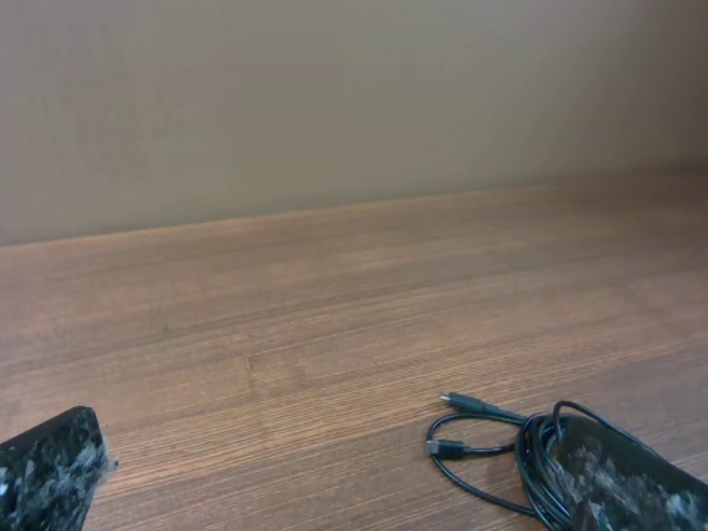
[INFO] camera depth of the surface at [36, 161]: 51.4 centimeters
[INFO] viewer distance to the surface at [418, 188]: 71.0 centimeters
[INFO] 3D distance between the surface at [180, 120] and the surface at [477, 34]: 39.5 centimeters
